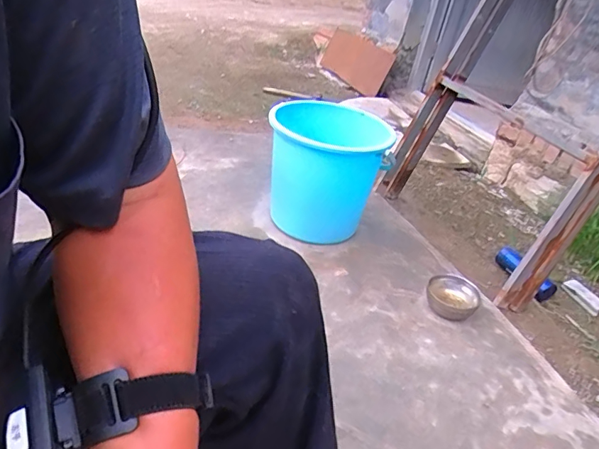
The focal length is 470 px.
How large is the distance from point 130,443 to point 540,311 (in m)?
1.169

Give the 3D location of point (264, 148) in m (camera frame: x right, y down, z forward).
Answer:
(-0.138, -0.298, 1.861)

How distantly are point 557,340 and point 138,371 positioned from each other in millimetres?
1094

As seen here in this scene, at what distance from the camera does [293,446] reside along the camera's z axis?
0.470 m

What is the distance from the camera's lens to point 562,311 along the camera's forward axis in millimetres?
1194

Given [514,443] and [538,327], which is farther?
[538,327]

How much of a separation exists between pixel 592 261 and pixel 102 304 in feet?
4.606

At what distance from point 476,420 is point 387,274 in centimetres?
44.4

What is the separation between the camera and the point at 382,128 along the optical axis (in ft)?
4.183

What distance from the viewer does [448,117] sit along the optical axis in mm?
2477

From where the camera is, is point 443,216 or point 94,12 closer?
point 94,12

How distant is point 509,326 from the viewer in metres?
1.124

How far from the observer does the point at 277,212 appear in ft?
4.706

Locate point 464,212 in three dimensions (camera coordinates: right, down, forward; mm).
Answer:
(595, -45, 1704)

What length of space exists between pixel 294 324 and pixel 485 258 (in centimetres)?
116.2

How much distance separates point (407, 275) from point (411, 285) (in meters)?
0.051

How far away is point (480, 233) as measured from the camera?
153.6 centimetres

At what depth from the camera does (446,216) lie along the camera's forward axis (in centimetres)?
160.9

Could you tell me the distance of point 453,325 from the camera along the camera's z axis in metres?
1.104

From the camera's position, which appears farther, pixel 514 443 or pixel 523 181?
pixel 523 181

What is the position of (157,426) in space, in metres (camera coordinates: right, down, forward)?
(-0.080, 0.114, 0.266)

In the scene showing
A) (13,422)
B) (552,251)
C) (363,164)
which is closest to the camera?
(13,422)

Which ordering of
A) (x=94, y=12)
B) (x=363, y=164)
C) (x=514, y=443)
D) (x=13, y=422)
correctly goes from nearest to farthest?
1. (x=94, y=12)
2. (x=13, y=422)
3. (x=514, y=443)
4. (x=363, y=164)
